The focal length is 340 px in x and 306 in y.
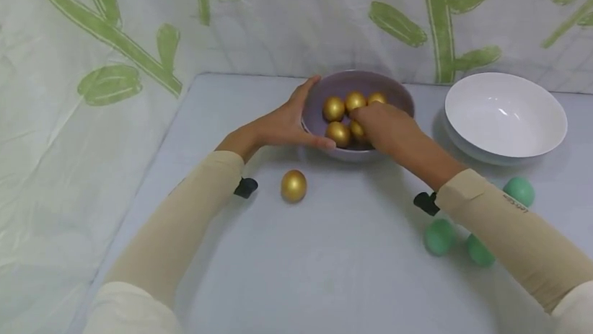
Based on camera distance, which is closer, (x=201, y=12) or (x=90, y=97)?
(x=90, y=97)

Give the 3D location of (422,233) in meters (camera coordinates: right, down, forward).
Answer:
(0.198, 0.117, 0.526)

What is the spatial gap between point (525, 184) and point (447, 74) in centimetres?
27.8

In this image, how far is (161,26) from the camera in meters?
0.62

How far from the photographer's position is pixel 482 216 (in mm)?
371

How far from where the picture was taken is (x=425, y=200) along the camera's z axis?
1.598 feet

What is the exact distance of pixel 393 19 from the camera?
543mm

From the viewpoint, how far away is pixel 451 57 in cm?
59.6

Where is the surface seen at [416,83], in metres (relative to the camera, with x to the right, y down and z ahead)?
(0.253, -0.196, 0.681)

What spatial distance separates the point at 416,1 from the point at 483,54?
0.17 meters

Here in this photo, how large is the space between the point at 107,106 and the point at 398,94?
1.536 ft

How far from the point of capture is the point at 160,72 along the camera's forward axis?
0.64 metres

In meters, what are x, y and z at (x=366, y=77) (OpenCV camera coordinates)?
(0.127, -0.180, 0.595)

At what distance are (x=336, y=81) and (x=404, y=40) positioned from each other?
0.487ft

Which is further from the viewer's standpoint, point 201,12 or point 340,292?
point 201,12

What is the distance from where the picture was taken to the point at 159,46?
0.63 meters

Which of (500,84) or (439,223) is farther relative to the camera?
(500,84)

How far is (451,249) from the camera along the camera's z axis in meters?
0.49

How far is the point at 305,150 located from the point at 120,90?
30.8cm

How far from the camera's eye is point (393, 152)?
460mm

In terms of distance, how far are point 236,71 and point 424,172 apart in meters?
0.48
